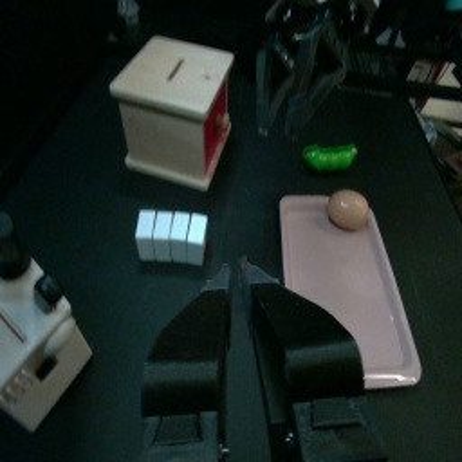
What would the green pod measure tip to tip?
Taking its longest dimension, the green pod measures about 81 millimetres.

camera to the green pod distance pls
The distance between the lens and the green pod is 447 millimetres.

